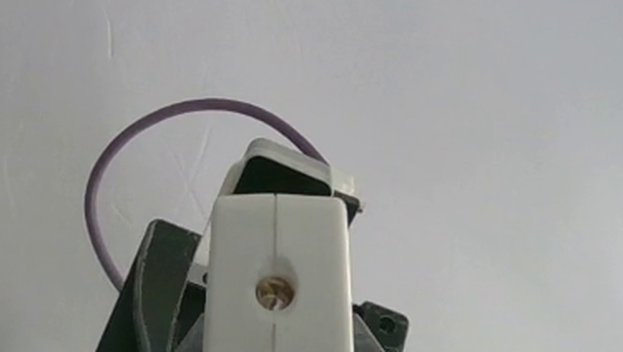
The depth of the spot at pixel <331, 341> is 93 mm.
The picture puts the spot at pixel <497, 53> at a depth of 869 mm.
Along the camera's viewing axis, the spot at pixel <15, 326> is 791 mm out.
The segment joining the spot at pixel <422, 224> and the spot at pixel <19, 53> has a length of 499 mm.
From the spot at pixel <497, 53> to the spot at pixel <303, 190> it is 608 mm.
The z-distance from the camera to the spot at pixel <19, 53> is 779 mm.
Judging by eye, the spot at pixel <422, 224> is 870 mm from the camera.
